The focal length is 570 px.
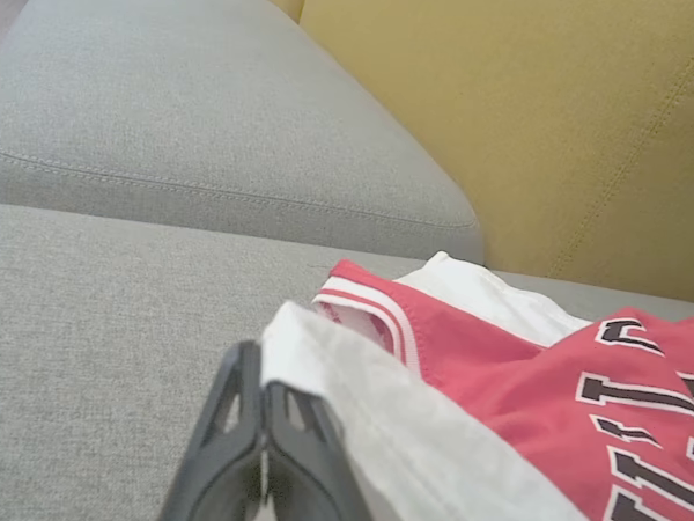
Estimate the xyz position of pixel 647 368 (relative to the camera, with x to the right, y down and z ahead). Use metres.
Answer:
(0.120, 0.044, 0.243)

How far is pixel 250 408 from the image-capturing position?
0.275ft

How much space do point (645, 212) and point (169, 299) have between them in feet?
1.695

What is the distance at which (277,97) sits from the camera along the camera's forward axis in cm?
66.5

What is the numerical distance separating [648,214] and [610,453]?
1.569 ft

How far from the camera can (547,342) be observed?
350 mm

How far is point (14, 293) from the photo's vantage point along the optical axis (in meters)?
0.236

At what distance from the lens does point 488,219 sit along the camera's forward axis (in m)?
0.718

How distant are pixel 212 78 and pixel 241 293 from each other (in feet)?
1.396

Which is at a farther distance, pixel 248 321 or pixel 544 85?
pixel 544 85

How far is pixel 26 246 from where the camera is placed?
0.903 ft

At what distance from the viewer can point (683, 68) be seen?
0.558 metres

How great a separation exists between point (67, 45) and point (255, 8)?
2.087 feet

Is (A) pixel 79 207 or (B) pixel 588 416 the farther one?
(A) pixel 79 207

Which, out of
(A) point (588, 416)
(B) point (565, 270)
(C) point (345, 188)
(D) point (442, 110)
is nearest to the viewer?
(A) point (588, 416)

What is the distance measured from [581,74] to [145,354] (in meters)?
0.566

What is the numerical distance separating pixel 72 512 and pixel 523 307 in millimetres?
302

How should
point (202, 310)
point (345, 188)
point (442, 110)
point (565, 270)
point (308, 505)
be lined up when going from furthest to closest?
point (442, 110), point (565, 270), point (345, 188), point (202, 310), point (308, 505)

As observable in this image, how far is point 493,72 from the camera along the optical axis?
759 mm

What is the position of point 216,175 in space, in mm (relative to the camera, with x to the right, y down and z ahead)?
(-118, -77, 510)

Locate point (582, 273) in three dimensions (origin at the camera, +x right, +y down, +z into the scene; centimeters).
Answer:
(24.8, 1.6, 64.6)

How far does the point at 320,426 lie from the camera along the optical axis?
0.083 m
